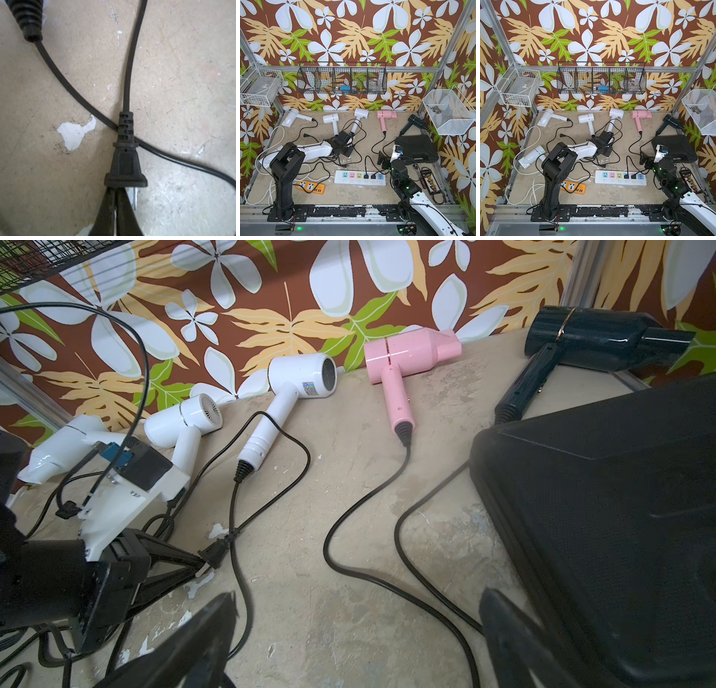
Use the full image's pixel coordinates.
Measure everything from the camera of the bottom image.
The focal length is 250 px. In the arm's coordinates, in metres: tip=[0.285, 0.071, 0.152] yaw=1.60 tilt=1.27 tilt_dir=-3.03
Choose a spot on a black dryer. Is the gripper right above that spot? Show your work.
Black dryer: pixel (597, 337)
Where the gripper would land: (406, 674)
Gap right in the image ~ 0.285 m
Gap up in the image ~ 0.299 m
Image right, in the arm's axes = (cos(yaw), sin(yaw)) = (cos(1.60), sin(1.60)) = (-0.029, 1.000)
Image up, in the arm's axes = (-sin(yaw), cos(yaw)) = (-1.000, -0.029)
Move = gap right * image right + gap up * image up = 0.285 * (-0.029, 1.000) + 0.299 * (-1.000, -0.029) = (-0.307, 0.276) m
Goal = tip + move = (0.285, 0.071) + (-0.307, 0.276) = (-0.022, 0.347) m
Length of the move = sqrt((-0.307)**2 + 0.276**2) = 0.413 m
Lined up (within 0.02 m)? 0.413 >= 0.02, so no
